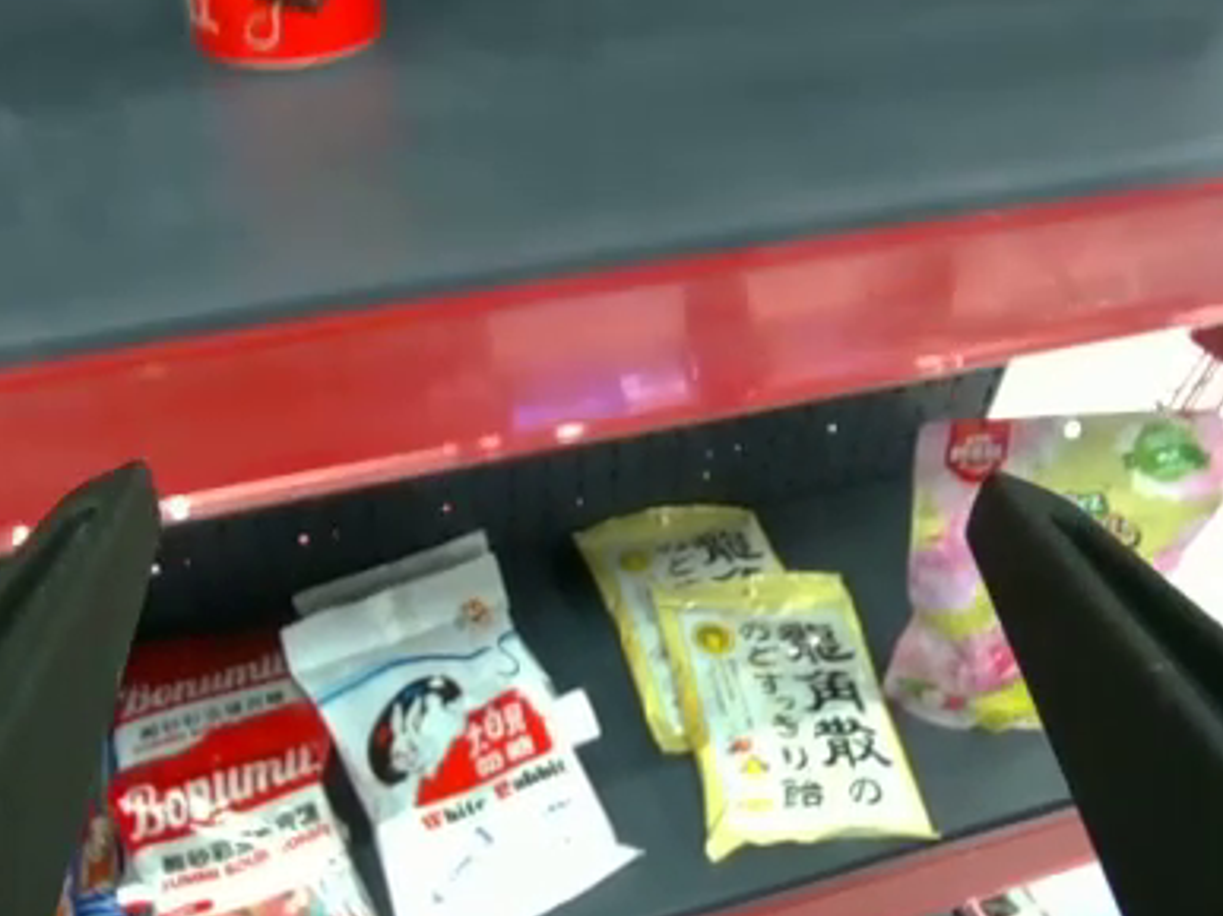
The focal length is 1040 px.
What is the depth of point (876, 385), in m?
0.27
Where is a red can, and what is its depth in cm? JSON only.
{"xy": [286, 14], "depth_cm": 33.6}
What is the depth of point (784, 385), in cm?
26.8
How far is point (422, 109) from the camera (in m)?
0.32
